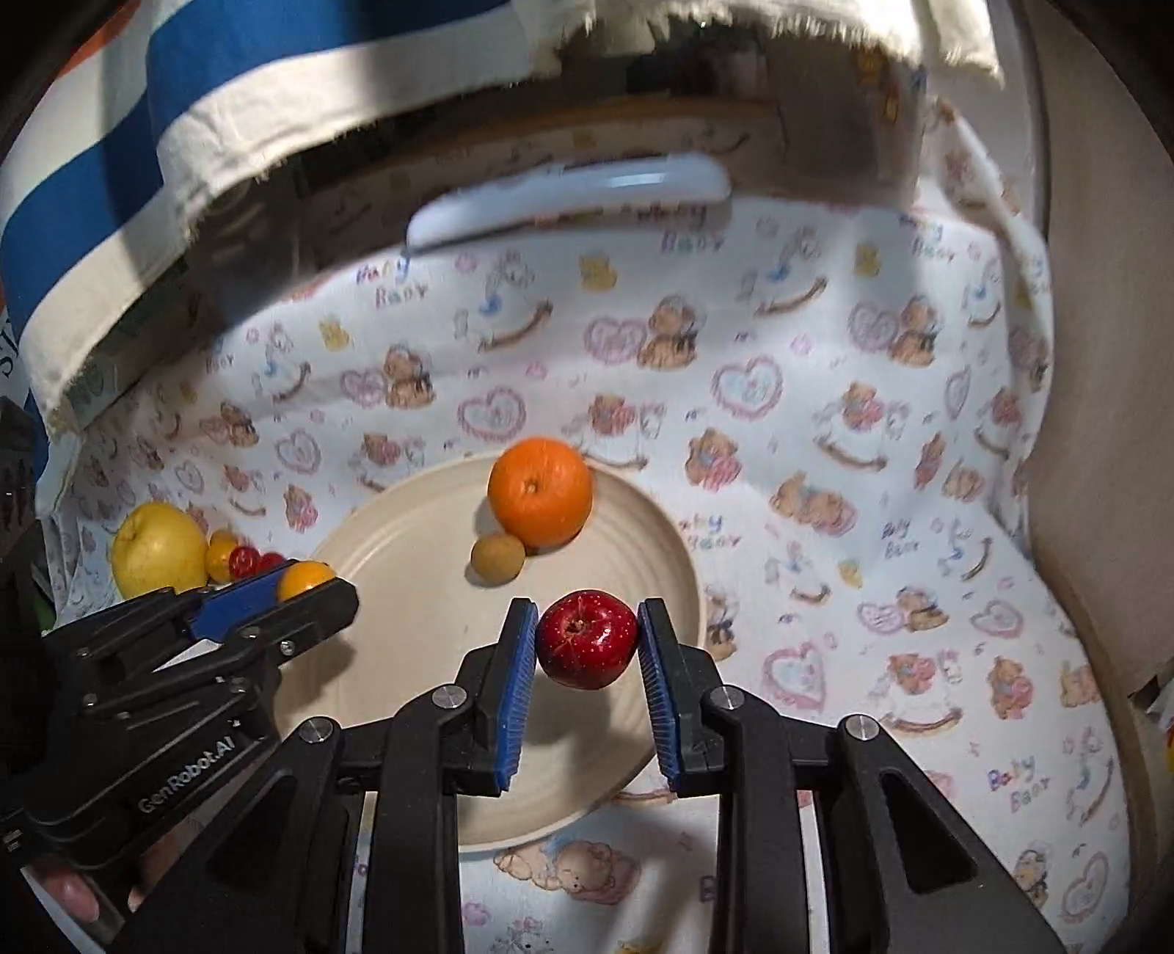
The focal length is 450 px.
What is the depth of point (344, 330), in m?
0.188
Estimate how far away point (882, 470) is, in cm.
19.8
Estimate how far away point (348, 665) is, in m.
0.177
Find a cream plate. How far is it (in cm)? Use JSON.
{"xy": [425, 610], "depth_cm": 19.7}
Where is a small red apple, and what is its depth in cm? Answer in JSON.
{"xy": [585, 630], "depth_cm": 10.8}
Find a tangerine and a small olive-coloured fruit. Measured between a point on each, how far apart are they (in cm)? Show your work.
Tangerine: at (540, 485), depth ≈ 19.8 cm
Small olive-coloured fruit: at (499, 555), depth ≈ 19.4 cm
Gap in the image plane ≈ 3.5 cm
Depth gap = 19.8 - 19.4 = 0.4 cm
Total distance = sqrt(gap in the image plane^2 + depth gap^2) = sqrt(3.5^2 + 0.4^2) = 3.5 cm
